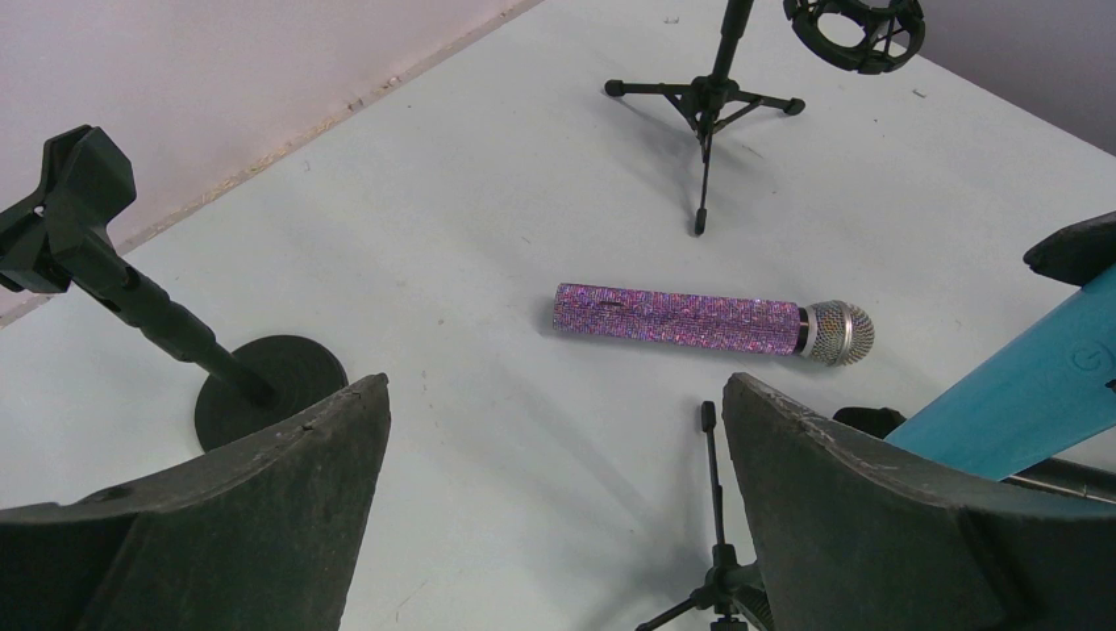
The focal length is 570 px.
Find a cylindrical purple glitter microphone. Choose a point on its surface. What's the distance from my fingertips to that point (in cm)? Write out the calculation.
Where the fingertips would meet: pixel (555, 388), depth ≈ 14.9 cm
Cylindrical purple glitter microphone: pixel (823, 331), depth ≈ 41.0 cm
Forward = object depth - fingertip depth = 41.0 - 14.9 = 26.1 cm
Right of the fingertips ≈ 19.1 cm
Down from the fingertips ≈ -0.8 cm
Distance = √(forward² + right² + down²) = √(26.1² + 19.1² + (-0.8)²) = 32.4 cm
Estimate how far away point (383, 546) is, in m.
0.381
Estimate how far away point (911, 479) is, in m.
0.078
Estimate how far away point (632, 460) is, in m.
0.408
